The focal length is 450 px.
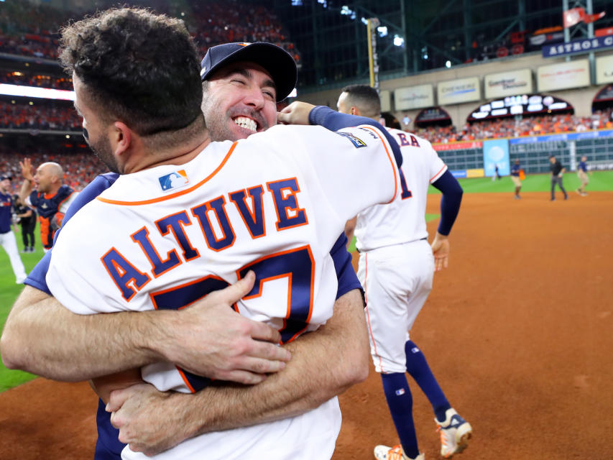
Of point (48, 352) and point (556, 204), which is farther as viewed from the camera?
point (556, 204)

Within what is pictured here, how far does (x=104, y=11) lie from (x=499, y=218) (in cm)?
1532

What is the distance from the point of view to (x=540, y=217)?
47.5 ft

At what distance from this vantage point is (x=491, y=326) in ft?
19.2

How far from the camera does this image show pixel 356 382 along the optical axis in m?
1.38

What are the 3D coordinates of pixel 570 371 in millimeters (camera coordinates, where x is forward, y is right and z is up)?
(4543, 2661, -1426)

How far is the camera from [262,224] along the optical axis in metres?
1.14

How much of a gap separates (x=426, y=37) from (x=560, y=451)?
49.6 m

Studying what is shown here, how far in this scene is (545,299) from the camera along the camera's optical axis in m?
6.75

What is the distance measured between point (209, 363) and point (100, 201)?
49 centimetres

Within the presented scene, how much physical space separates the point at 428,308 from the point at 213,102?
18.2ft

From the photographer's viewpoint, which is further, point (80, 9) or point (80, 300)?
point (80, 9)

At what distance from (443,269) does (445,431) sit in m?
5.81

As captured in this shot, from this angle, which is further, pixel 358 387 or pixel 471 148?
pixel 471 148

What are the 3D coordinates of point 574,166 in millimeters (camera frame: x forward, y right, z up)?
(29779, 17727, 4208)

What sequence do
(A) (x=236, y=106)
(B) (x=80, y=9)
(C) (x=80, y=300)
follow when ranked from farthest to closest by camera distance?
1. (B) (x=80, y=9)
2. (A) (x=236, y=106)
3. (C) (x=80, y=300)

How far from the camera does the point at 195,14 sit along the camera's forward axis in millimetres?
42885

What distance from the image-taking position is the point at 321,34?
49850 millimetres

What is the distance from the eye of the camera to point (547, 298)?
6779 millimetres

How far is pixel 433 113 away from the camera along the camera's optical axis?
43.3 m

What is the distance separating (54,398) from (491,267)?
766 cm

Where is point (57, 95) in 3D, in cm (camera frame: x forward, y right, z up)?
(3572, -2014, 1085)

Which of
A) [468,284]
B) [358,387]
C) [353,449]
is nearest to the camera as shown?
[353,449]
